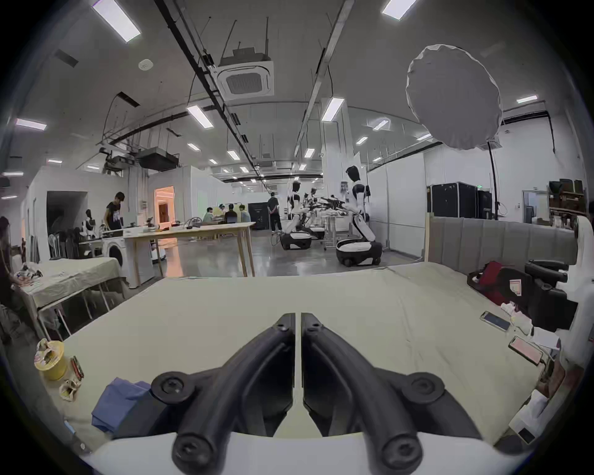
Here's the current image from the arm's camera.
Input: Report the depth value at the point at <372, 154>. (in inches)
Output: It's 332.1 in away.
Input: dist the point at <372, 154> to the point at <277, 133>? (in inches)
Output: Best guess: 205.0 in.
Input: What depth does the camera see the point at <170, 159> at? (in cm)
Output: That's 516.0 cm.
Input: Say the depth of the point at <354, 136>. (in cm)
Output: About 718.7 cm from the camera.
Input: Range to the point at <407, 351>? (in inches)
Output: 14.5 in.
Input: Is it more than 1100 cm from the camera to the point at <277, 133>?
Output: No
